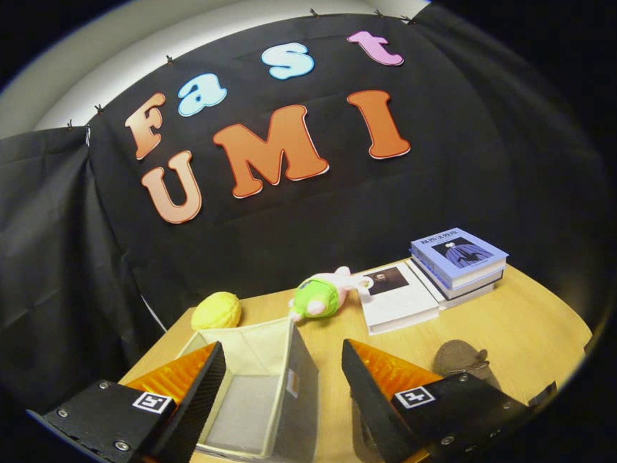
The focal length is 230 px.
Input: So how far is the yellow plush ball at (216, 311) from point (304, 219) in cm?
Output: 46.4 cm.
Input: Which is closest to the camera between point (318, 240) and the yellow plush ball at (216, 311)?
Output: The yellow plush ball at (216, 311).
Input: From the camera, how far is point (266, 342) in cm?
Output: 33.8 cm.
